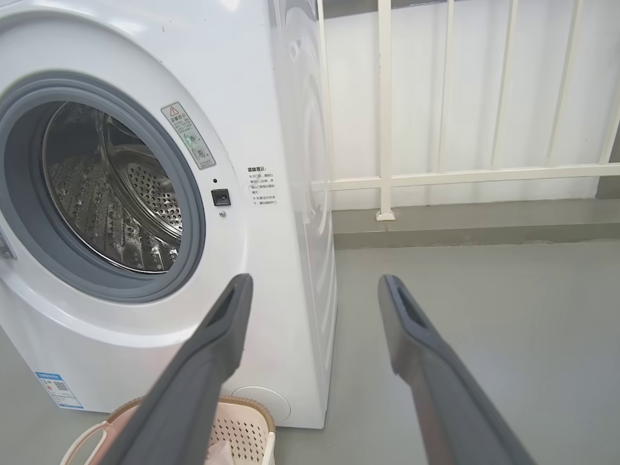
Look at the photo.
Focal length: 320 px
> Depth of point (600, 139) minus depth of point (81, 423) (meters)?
about 0.371 m
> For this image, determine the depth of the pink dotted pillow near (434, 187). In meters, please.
I can't tell, because I don't see any pink dotted pillow.
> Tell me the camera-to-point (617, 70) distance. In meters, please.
about 0.886 m
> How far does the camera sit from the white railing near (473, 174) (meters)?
about 1.024 m
